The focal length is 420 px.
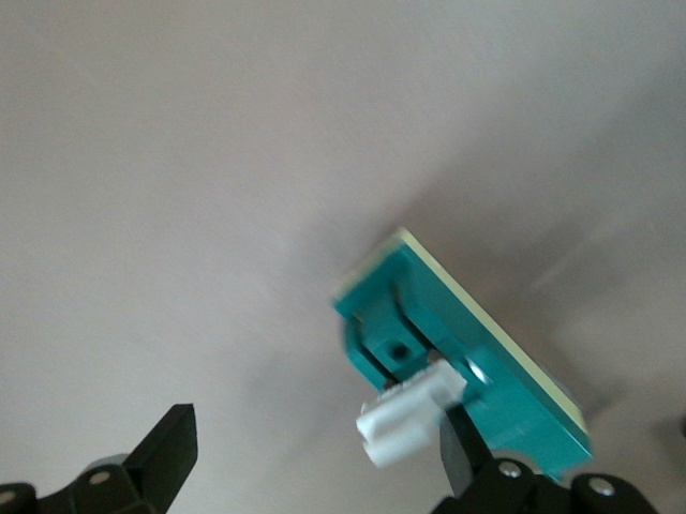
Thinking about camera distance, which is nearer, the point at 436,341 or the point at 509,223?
the point at 436,341

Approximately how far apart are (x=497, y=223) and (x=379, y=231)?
2.07 inches

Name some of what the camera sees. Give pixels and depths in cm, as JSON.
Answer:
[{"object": "lever", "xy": [405, 423], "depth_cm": 14.9}]

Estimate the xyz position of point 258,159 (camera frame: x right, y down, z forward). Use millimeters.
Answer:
(-42, -48, 201)

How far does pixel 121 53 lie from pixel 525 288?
226mm

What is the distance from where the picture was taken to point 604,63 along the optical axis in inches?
5.96

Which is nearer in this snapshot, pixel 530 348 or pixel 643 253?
pixel 643 253

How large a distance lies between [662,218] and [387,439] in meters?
0.137

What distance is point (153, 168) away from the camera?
0.723ft

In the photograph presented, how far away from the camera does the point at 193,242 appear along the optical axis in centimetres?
22.7

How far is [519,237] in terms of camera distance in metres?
0.179

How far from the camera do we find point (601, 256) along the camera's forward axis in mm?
172

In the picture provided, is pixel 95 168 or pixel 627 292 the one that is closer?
pixel 627 292

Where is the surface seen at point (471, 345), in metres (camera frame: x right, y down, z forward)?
(0.047, 0.033, 0.156)

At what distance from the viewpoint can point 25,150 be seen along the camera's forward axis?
0.242 metres

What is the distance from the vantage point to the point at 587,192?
0.166m

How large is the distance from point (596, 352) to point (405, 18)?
16.6 centimetres

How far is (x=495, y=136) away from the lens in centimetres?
16.9
